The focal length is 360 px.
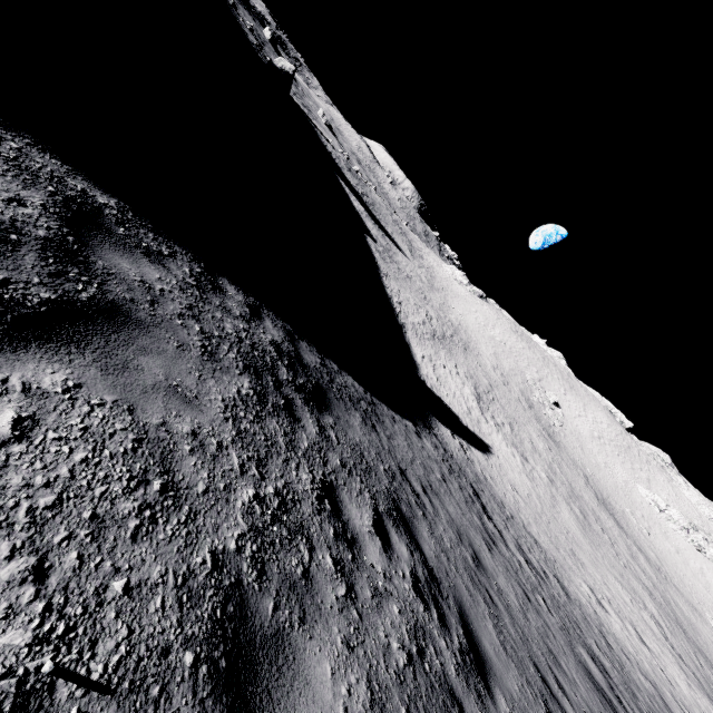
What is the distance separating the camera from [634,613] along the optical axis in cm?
2258

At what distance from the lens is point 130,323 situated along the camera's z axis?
3.16 m

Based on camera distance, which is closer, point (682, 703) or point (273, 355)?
point (273, 355)

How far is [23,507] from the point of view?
167 centimetres

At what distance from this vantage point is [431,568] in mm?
5348

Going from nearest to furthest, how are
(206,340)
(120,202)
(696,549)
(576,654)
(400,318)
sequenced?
1. (206,340)
2. (120,202)
3. (576,654)
4. (400,318)
5. (696,549)

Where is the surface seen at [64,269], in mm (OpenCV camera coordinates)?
(-2365, -707, 2883)

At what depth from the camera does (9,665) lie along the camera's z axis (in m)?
1.32

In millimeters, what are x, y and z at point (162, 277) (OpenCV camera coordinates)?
(-2307, -932, 4230)

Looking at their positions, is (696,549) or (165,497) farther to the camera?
(696,549)

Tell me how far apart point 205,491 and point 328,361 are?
6.66 meters

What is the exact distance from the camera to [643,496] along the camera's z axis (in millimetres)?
55031

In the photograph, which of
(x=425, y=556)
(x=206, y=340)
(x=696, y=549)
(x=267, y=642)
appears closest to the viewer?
(x=267, y=642)

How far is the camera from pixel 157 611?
182 centimetres

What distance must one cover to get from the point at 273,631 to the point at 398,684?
146 cm

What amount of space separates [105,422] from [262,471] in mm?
1491

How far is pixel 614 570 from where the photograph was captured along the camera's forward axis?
89.4ft

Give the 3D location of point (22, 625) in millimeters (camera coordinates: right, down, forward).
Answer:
(-1327, 1070, 1418)

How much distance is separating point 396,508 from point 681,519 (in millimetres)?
69266

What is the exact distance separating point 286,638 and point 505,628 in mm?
5982

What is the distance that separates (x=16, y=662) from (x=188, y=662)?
2.41 ft

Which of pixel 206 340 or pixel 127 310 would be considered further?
pixel 206 340

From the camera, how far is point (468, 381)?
40.0 meters
